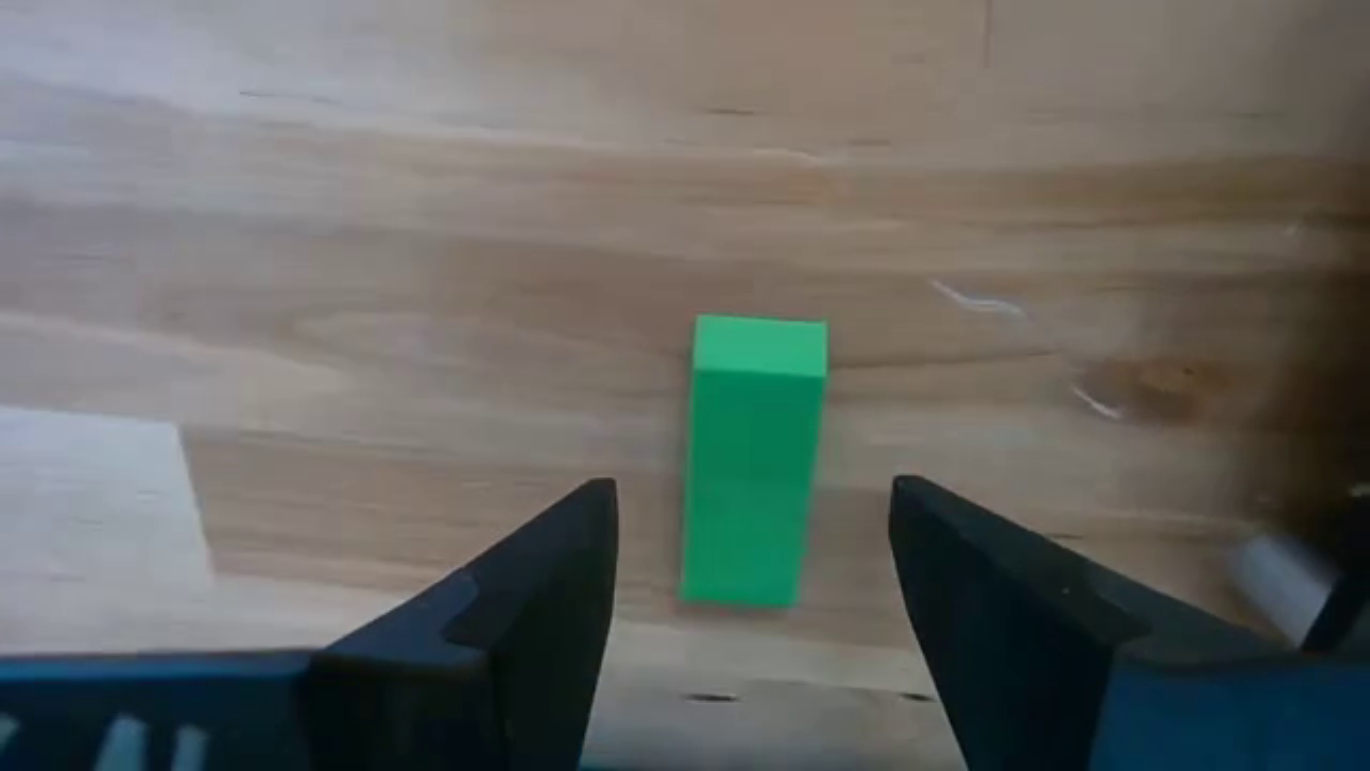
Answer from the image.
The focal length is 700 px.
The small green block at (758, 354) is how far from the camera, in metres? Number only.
0.103

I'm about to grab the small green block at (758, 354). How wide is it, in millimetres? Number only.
19

